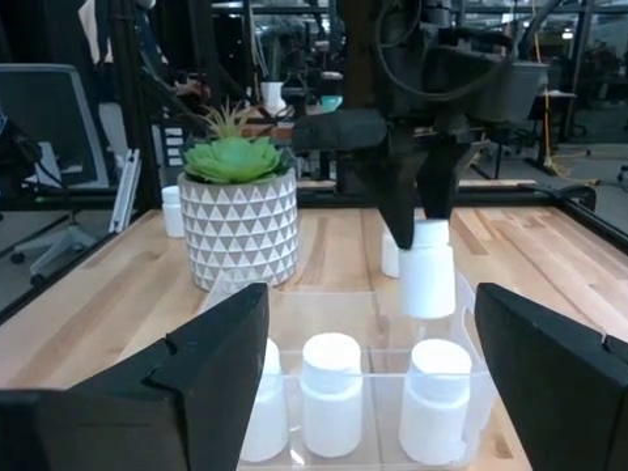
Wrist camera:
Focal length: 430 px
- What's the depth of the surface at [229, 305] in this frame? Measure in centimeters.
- About 9.1 centimeters.
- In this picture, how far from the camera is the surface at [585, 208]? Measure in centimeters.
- Maybe 67.6 centimeters.
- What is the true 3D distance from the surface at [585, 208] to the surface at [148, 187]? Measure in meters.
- Approximately 0.742 meters.
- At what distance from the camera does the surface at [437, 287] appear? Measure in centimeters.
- Roughly 30.1 centimeters from the viewpoint.
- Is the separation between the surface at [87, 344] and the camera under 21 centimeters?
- no
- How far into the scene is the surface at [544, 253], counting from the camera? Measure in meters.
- Roughly 0.553 meters.
